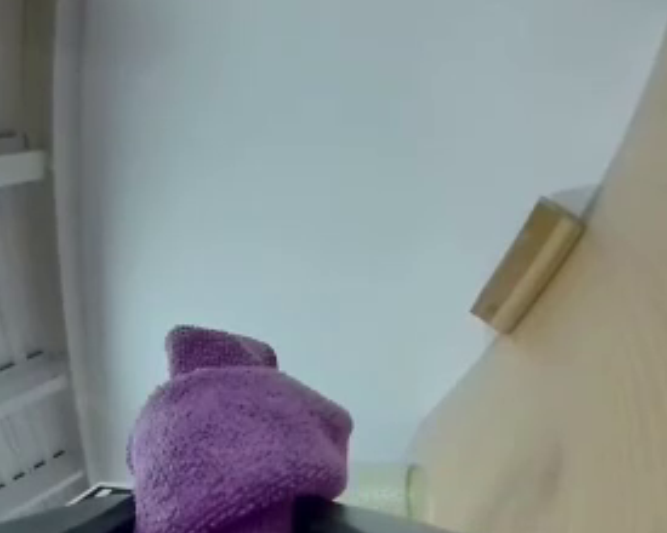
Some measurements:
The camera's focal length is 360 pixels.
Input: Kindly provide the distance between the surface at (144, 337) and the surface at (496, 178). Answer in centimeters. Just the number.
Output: 155.7
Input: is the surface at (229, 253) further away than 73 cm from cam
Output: yep
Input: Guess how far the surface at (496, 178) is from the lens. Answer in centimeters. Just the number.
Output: 74.6
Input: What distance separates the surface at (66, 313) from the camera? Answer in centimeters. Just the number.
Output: 175.4
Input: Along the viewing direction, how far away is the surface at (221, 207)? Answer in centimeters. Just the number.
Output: 111.4
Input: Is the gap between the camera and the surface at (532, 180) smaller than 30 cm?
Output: nope
